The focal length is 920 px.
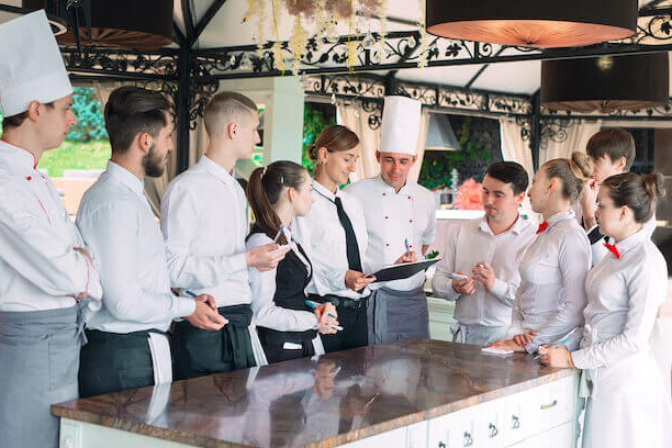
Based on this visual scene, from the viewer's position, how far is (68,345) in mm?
2434

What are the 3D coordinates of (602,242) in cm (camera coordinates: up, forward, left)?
(-8, 424, -123)

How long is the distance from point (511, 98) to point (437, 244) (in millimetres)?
4383

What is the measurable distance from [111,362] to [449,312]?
3.65 metres

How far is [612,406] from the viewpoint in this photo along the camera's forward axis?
325 centimetres

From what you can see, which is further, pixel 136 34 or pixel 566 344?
pixel 136 34

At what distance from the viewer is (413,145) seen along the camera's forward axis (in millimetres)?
4732

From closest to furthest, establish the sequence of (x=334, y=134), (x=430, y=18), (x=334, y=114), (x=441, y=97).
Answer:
(x=430, y=18) → (x=334, y=134) → (x=441, y=97) → (x=334, y=114)

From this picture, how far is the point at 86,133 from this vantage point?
1429 cm

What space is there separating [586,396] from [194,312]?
1461mm

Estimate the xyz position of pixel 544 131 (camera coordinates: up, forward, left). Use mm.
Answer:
(1248, 12331, -2798)

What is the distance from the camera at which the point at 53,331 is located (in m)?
2.40

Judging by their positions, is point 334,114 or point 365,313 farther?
point 334,114

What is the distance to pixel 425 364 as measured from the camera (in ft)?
10.2

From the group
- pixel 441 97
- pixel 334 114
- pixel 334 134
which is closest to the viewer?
pixel 334 134

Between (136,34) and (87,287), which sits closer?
(87,287)

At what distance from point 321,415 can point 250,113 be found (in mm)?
1274

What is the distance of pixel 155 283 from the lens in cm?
264

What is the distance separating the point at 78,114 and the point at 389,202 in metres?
10.2

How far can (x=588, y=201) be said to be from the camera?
463 cm

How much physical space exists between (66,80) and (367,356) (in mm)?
1402

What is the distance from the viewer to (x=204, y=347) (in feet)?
9.77

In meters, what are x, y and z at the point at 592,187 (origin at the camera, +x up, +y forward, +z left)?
(0.18, 4.56, -1.27)
